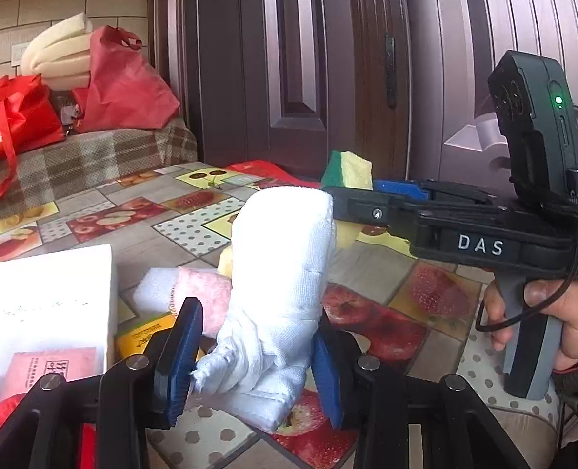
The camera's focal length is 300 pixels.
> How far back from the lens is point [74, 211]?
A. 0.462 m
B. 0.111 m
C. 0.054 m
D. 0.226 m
A
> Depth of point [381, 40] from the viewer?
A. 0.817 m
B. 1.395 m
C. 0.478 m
C
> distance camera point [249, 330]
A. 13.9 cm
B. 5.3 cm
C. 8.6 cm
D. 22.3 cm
C
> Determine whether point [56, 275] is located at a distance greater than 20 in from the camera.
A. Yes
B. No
B
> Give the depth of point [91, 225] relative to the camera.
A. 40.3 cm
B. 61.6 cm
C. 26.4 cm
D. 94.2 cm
A
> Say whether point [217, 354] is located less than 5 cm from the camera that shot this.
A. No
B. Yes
A
